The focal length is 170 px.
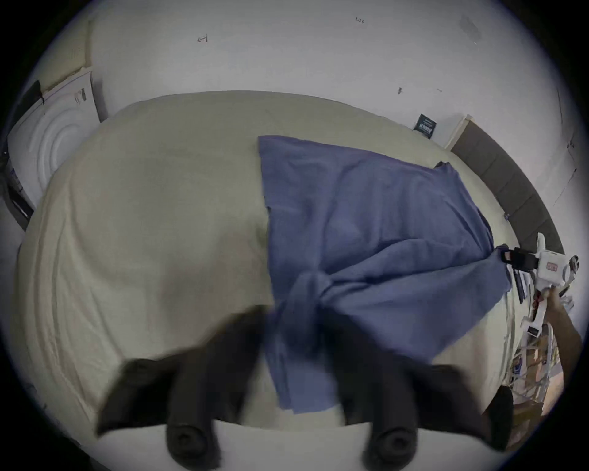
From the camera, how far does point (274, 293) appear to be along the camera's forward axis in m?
0.144

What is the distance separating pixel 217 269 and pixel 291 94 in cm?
78.1

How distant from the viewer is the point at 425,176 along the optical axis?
1.032 ft

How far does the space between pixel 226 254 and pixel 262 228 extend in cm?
4.6

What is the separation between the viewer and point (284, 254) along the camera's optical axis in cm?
16.5

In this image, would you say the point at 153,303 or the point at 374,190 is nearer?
the point at 153,303

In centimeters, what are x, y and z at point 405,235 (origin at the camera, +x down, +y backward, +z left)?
(0.0, -20.9, -15.2)

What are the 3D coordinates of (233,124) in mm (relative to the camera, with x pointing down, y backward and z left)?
(-244, -312, 133)

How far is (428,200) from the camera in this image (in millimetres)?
270

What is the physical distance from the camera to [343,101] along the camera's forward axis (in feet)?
2.200

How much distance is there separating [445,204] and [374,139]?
262 millimetres

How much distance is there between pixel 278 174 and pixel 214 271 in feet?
0.488

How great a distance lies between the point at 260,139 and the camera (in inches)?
10.17

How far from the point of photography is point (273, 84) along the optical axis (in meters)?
0.584

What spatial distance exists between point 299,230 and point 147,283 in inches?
6.42

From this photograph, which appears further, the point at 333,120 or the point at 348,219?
the point at 333,120

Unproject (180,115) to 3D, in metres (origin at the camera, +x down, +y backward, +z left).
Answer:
(-0.325, -0.327, 0.308)

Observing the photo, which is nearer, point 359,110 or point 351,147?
point 351,147

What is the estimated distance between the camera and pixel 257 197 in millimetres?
200

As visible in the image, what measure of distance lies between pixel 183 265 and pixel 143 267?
48 millimetres

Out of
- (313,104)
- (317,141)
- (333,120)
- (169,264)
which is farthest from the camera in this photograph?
(313,104)

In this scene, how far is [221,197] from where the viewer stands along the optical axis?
191 mm

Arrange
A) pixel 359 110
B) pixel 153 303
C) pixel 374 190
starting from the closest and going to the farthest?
pixel 153 303, pixel 374 190, pixel 359 110
